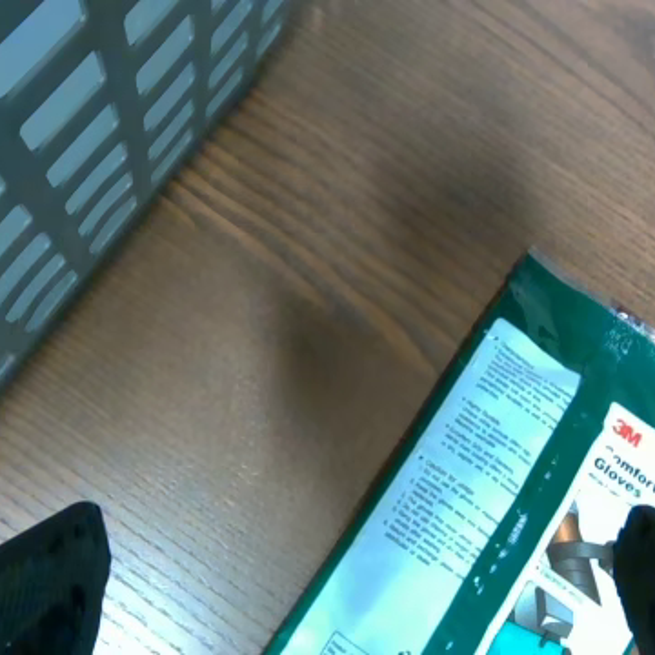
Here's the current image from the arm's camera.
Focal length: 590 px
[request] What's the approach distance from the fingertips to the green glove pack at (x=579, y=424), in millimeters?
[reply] 161
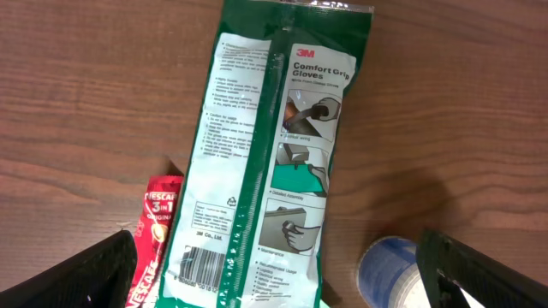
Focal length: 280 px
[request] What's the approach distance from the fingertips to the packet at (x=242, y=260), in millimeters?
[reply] 98
